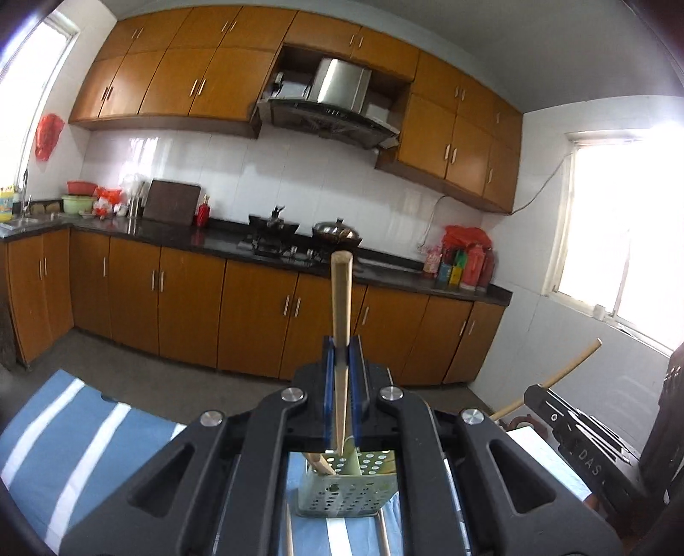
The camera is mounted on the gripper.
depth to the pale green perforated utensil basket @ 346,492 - 0.25m.
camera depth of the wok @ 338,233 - 1.50m.
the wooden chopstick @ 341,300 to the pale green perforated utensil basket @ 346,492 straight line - 0.29m.
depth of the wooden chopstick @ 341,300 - 0.10m.
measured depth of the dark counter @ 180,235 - 1.28m.
